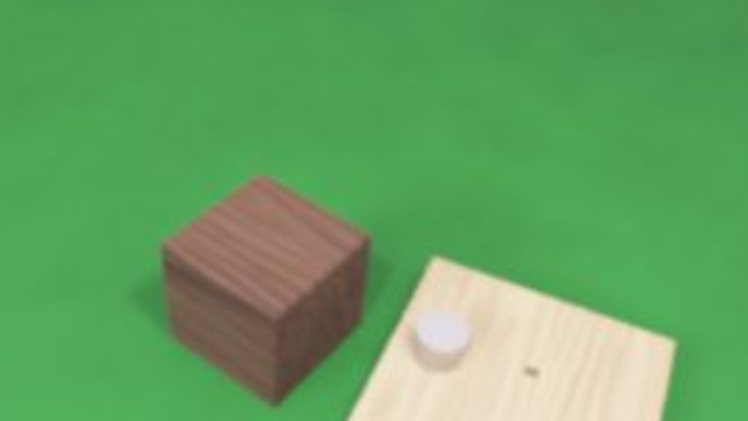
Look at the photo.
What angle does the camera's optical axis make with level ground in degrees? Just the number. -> 42
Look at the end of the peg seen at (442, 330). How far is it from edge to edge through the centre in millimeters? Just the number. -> 19
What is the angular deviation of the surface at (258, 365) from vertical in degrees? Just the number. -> 0
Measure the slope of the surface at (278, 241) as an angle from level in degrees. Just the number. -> 0
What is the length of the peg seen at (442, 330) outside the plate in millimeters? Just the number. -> 13
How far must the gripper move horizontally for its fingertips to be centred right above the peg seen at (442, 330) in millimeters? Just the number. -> 150
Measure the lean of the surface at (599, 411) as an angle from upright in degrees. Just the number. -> 90
